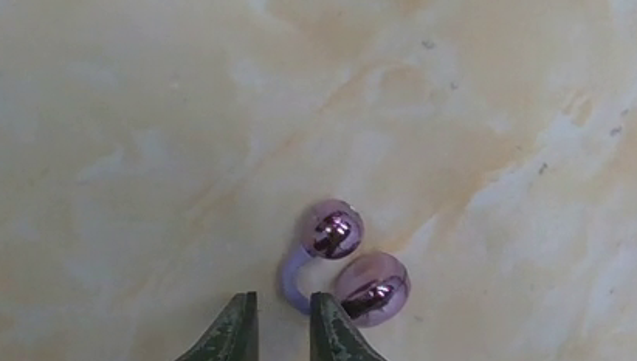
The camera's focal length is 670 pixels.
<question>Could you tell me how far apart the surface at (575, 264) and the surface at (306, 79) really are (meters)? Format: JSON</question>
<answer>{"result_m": 0.10}</answer>
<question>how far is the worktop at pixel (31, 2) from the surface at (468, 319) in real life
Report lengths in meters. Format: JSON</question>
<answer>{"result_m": 0.13}</answer>
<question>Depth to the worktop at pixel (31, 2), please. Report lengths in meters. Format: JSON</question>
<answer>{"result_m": 0.12}</answer>
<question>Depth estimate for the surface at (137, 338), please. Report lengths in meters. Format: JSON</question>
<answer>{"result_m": 0.14}</answer>
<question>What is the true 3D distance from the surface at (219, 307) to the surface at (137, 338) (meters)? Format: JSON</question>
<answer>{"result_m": 0.02}</answer>
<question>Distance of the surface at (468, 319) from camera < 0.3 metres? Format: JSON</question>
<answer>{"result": true}</answer>
